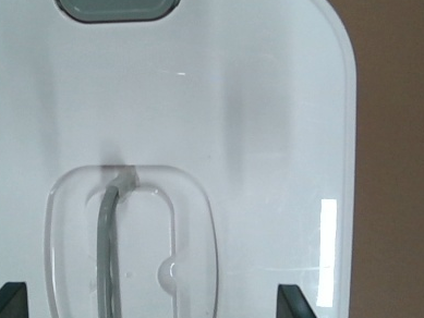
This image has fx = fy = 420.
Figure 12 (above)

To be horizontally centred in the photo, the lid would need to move right.
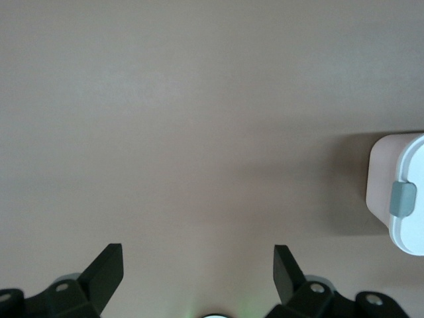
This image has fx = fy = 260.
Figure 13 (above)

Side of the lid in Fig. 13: right.
